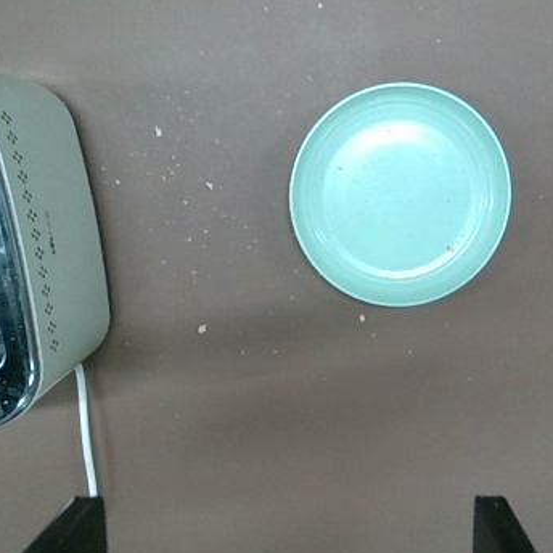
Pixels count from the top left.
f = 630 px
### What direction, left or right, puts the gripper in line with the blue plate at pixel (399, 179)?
Right!

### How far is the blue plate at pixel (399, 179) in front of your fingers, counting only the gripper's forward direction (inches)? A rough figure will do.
16 inches more.

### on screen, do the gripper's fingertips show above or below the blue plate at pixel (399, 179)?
In the photo, the gripper's fingertips are below the blue plate at pixel (399, 179).

